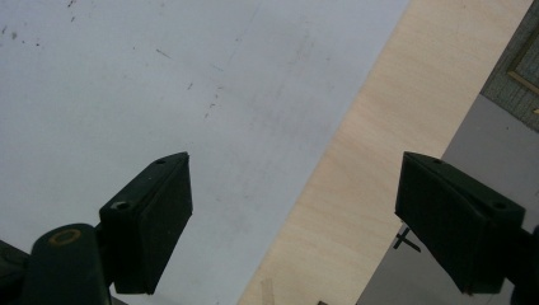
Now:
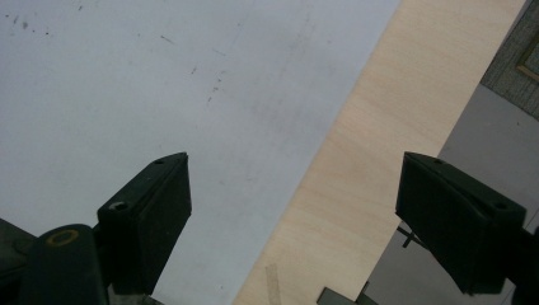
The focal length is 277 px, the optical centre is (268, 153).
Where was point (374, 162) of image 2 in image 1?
[370, 178]
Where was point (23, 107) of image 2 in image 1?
[13, 120]
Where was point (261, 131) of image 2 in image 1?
[258, 148]
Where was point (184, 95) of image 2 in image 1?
[181, 111]
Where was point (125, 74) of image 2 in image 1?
[119, 88]
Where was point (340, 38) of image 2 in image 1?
[339, 55]
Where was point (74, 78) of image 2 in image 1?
[66, 91]
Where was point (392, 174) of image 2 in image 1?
[388, 191]
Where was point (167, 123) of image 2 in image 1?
[163, 139]
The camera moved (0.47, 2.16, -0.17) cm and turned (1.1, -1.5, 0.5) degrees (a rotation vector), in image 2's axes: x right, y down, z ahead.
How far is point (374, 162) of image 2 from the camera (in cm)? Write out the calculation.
In image 1: (370, 178)
Lens distortion: small
Without the rotation = (370, 178) rotated by (-1.1, 1.5, -0.5) degrees = (379, 183)
Parallax in y = 183 - 162 = 21 px
Pixels from centre = 183 - 153 = 30 px
Depth = (focal length * move down - pixels from centre * move ahead) / parallax = (277 * 2.16 - 30 * (-0.17)) / 21 = (598.32 - (-5.1)) / 21 = 603.42 / 21 = 28.7 cm
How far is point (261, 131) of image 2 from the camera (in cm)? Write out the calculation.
In image 1: (258, 148)
Lens distortion: small
Without the rotation = (258, 148) rotated by (-1.1, 1.5, -0.5) degrees = (265, 153)
Parallax in y = 153 - 131 = 22 px
Pixels from centre = 153 - 153 = 0 px
Depth = (focal length * move down - pixels from centre * move ahead) / parallax = (277 * 2.16 - 0 * (-0.17)) / 22 = (598.32 - 0) / 22 = 598.32 / 22 = 27.2 cm
